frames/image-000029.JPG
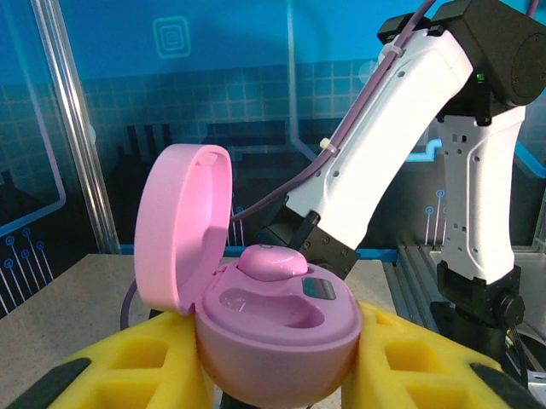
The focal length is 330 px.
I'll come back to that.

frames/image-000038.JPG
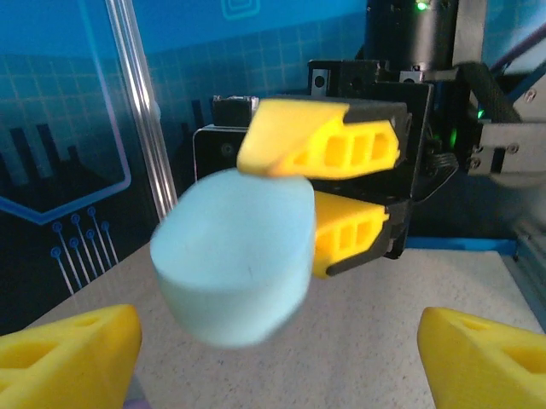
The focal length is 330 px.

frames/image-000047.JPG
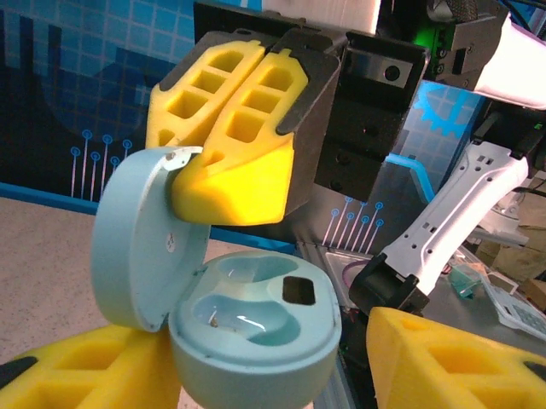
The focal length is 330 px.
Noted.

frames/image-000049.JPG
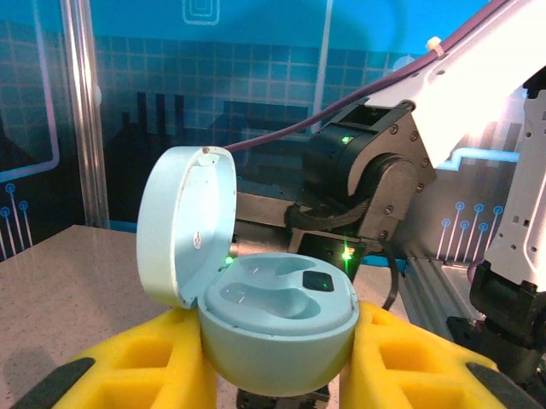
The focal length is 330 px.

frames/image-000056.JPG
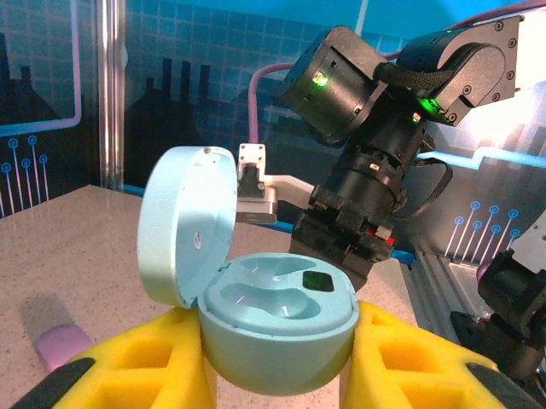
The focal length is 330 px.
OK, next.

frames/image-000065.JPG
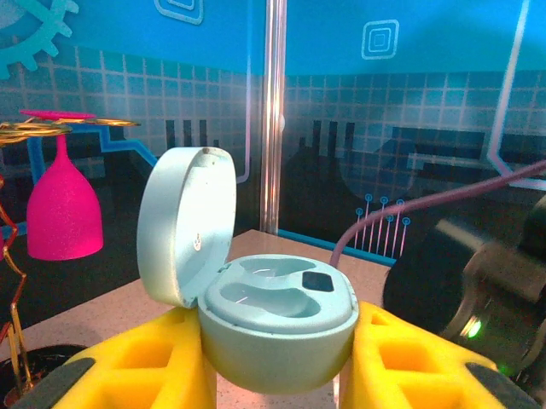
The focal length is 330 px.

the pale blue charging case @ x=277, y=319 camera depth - 6.7 centimeters
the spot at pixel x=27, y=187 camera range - 46.1 centimeters
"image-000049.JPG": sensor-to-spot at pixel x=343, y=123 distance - 23.9 centimeters
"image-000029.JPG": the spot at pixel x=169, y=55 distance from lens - 69.0 centimeters
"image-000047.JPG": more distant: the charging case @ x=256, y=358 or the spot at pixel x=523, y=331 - The spot at pixel x=523, y=331
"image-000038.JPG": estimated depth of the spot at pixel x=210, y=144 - 19.4 centimeters
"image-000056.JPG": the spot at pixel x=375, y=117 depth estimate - 26.9 centimeters
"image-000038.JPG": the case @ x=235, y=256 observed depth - 7.3 centimeters
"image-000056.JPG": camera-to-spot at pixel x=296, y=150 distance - 70.4 centimeters
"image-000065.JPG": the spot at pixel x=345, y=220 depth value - 83.1 centimeters
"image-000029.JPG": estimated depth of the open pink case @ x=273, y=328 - 6.4 centimeters
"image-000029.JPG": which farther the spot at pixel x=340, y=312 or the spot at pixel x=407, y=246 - The spot at pixel x=407, y=246
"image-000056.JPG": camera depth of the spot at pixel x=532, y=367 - 38.0 centimeters
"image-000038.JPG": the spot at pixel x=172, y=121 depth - 73.6 centimeters
